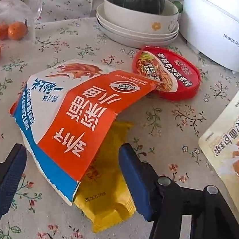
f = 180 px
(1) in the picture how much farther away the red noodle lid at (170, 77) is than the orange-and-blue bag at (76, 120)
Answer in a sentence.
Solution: Along the optical axis, the red noodle lid at (170, 77) lies beyond the orange-and-blue bag at (76, 120) by 12.4 centimetres.
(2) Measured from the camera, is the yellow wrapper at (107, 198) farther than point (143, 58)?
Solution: No.
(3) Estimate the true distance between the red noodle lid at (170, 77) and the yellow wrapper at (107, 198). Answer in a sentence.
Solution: The 3D distance between the red noodle lid at (170, 77) and the yellow wrapper at (107, 198) comes to 19.5 centimetres.
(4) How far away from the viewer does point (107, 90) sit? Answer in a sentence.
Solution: The range from the camera to point (107, 90) is 14.2 centimetres.
